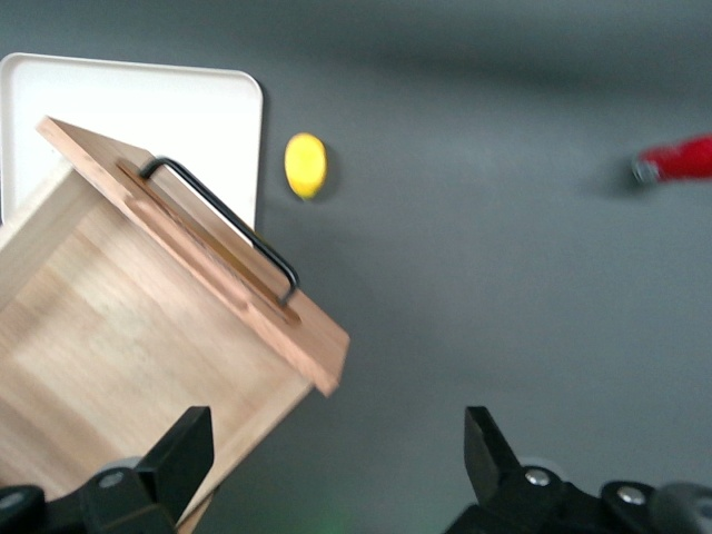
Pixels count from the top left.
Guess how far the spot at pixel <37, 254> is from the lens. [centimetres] Close to 34.6 cm.
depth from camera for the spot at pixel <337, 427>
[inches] Approximately 26.5 in.
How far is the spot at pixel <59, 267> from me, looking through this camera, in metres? Roughly 0.365 m from the viewpoint.
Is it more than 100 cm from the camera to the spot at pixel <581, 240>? no
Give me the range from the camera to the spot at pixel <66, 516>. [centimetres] The camera is 9.5 cm from the spot at pixel <66, 516>.
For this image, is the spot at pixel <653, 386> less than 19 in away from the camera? no
